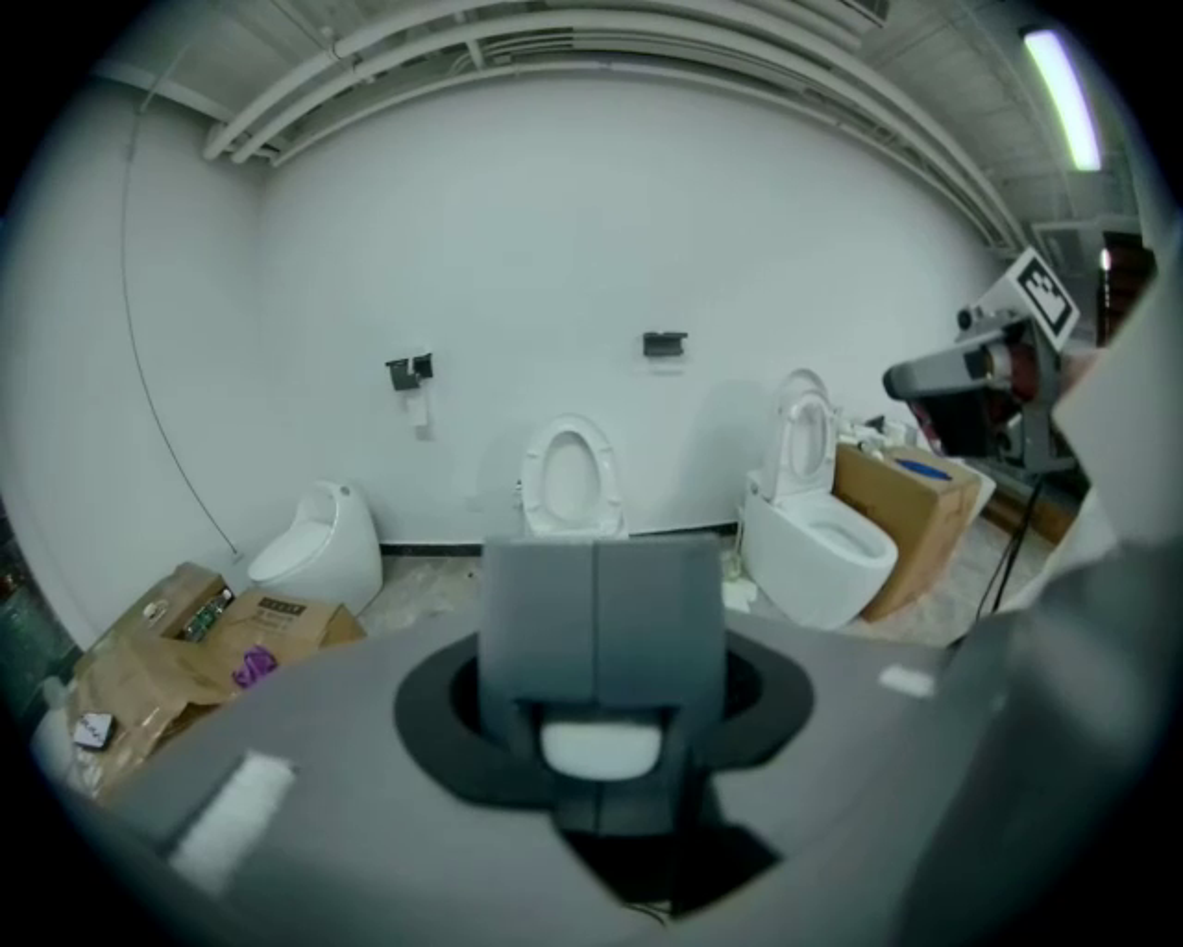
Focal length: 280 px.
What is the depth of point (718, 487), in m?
1.392
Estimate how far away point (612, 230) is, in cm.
94.9
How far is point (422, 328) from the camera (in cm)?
103.1
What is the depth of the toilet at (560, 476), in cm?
95.3
